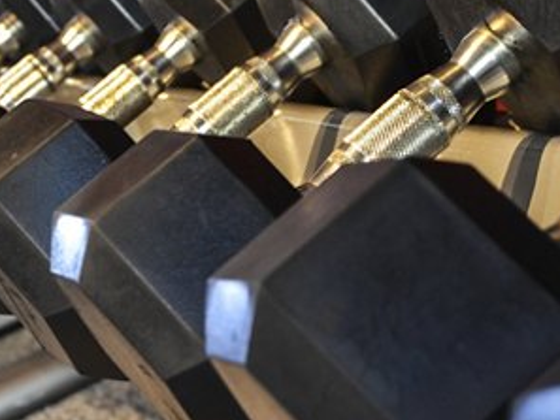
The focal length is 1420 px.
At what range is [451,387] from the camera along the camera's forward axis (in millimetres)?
364

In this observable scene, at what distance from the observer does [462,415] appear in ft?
1.19

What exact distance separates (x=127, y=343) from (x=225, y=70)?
0.33 m

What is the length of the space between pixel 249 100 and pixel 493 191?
29 centimetres

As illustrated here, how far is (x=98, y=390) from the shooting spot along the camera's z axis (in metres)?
1.11

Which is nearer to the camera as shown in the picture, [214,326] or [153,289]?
[214,326]

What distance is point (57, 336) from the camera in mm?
691

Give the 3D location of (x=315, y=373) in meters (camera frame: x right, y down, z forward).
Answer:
(0.01, 0.04, 0.38)

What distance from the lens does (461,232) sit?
375 millimetres

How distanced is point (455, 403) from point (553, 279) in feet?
0.15

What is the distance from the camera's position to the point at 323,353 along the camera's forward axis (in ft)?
1.22

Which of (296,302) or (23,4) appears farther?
(23,4)

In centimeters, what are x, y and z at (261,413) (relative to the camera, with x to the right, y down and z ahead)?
(-1, 6, 42)

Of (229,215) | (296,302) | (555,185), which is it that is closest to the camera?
(296,302)

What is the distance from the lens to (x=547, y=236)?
0.40 meters

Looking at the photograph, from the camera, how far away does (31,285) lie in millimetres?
661

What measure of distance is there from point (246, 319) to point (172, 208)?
115 mm

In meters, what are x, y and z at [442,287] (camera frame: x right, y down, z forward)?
(0.04, 0.02, 0.37)

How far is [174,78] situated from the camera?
83 centimetres

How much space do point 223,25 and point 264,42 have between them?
0.03 metres

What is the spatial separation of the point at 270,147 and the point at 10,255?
188 mm

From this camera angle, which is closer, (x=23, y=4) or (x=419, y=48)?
(x=419, y=48)

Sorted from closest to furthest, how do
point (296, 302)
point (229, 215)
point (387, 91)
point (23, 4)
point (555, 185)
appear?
point (296, 302) < point (229, 215) < point (555, 185) < point (387, 91) < point (23, 4)
